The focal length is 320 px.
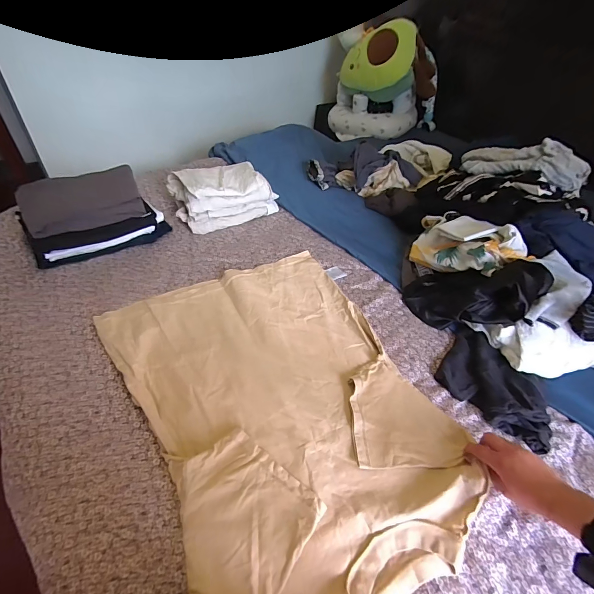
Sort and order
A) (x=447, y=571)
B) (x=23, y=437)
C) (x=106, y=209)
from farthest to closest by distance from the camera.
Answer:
(x=106, y=209) → (x=23, y=437) → (x=447, y=571)

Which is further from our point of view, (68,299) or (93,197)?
(93,197)

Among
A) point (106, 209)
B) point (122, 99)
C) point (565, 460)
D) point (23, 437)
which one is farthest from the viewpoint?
point (122, 99)

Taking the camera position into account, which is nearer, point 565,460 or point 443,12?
point 565,460

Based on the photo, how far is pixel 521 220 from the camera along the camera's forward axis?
2.559 ft

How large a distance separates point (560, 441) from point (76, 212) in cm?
111.7

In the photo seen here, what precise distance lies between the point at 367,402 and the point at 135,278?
59.0 cm

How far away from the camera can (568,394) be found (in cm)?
64.6

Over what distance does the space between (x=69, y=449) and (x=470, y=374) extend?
0.74 m

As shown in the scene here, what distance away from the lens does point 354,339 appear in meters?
0.70

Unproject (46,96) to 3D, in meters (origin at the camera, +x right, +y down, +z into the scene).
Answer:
(-0.993, -0.793, 1.281)

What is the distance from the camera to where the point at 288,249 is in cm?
90.8

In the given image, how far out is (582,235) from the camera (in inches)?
28.11

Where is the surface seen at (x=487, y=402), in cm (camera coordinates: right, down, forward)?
(36.7, 20.3, 62.2)

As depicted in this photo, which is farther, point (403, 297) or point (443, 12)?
point (443, 12)

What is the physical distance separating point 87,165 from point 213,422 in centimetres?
150.4

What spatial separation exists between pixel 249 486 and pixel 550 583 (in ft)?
1.49

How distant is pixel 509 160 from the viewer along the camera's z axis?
0.86 meters

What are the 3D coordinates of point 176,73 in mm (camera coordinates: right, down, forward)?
(-592, -1100, 1592)

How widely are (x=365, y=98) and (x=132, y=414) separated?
64.97 inches

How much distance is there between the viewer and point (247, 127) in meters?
1.88

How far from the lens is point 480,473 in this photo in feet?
1.65

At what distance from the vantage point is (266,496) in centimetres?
49.2
